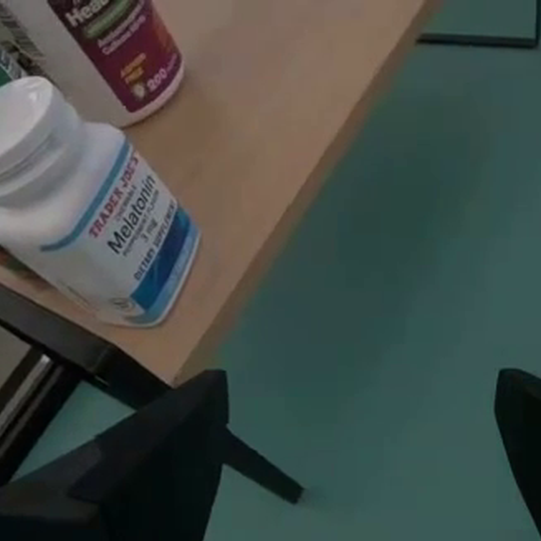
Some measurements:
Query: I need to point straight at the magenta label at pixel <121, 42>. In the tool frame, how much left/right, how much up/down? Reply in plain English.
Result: You'd move 10.3 cm to the left and 8.5 cm up.
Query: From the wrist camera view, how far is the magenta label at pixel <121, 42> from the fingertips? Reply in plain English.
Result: About 22.6 cm straight-line.
